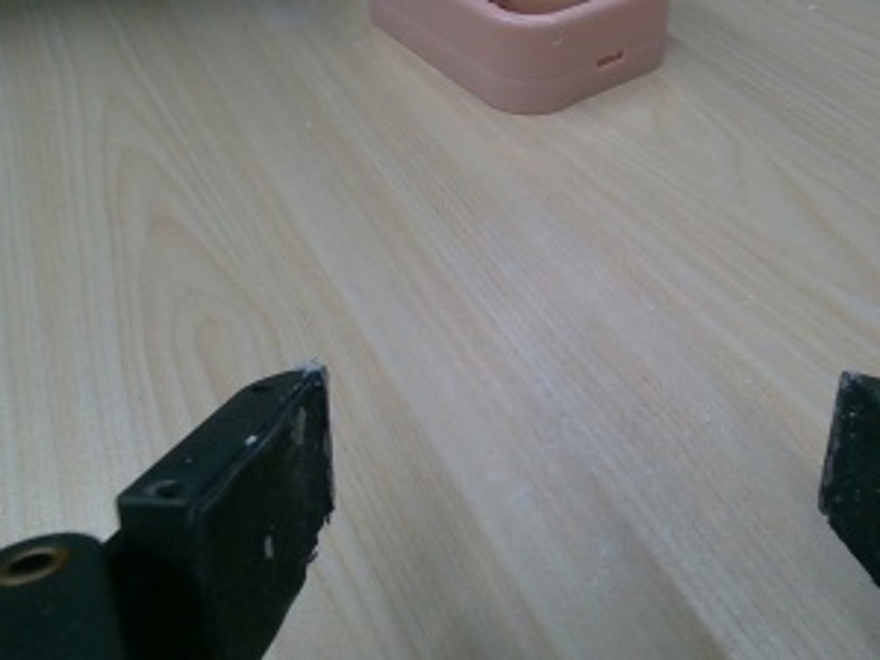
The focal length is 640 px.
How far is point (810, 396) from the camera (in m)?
0.158
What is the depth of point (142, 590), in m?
0.063
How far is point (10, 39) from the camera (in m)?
0.259
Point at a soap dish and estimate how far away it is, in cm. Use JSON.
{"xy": [534, 51], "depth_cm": 21.9}
